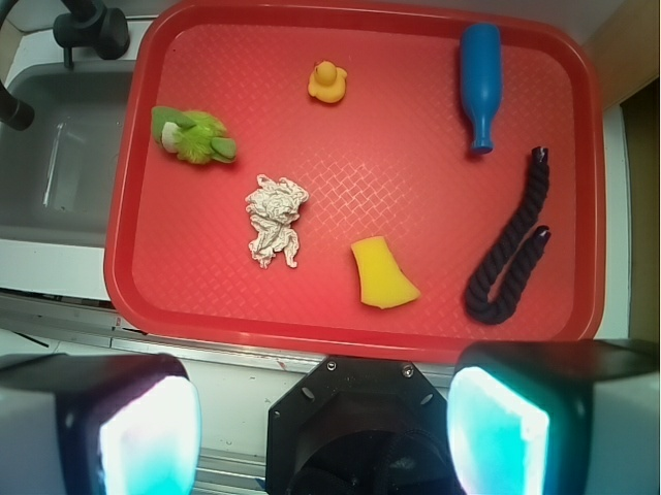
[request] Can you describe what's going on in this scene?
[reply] A red tray sits beside a grey sink with a black faucet, holding a handful of small, colourful objects spread apart from each other. Among them are a yellow duck, a fuzzy green toy, a blue bottle-shaped item and a dark twisted rope. Parts of a gripper with brightly glowing surfaces show along the bottom edge.
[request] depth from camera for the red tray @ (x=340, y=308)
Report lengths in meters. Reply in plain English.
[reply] Looks like 0.282 m.
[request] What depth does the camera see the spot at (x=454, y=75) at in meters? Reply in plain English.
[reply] 0.296 m or so.
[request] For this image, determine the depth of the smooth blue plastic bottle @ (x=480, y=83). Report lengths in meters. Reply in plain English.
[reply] The depth is 0.266 m.
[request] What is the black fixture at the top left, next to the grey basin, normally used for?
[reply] Running water into the sink
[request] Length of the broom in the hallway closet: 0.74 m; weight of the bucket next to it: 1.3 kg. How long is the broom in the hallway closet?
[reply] The broom in the hallway closet is 0.74 m long.
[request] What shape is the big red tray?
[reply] Rectangle with rounded corners
